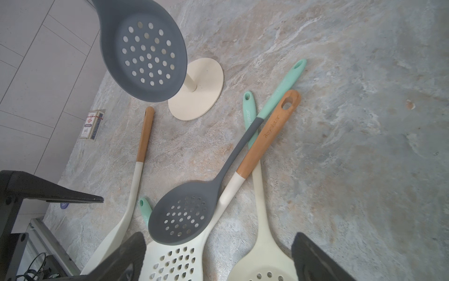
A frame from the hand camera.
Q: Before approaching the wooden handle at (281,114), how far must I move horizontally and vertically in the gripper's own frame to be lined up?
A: Move the gripper 0.082 m to the right and 0.033 m up.
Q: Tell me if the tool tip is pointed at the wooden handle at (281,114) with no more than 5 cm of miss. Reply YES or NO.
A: NO
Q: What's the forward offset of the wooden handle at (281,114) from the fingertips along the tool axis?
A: Around 0.141 m to go.
